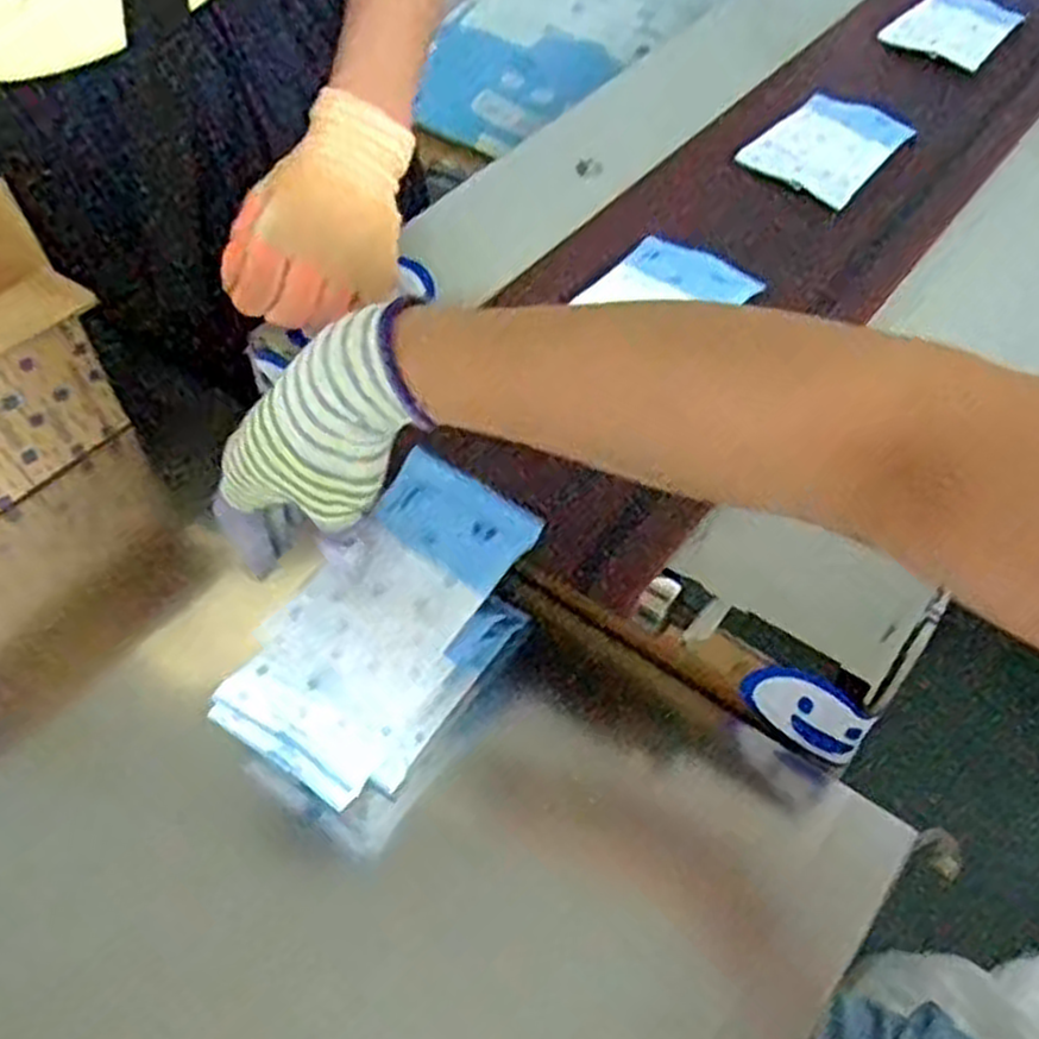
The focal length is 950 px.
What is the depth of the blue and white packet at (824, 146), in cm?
70.1
